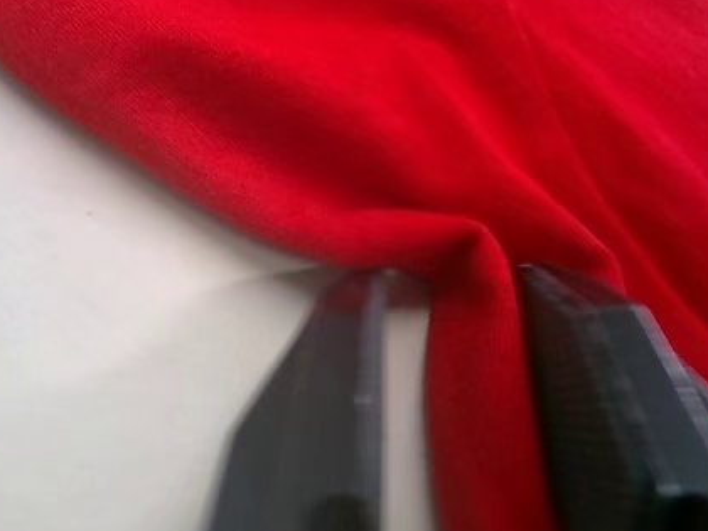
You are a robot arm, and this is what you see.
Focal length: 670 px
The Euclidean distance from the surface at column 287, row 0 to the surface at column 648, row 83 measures 7 cm.
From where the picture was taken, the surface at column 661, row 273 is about 10 cm away.
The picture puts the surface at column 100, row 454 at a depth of 8 cm.
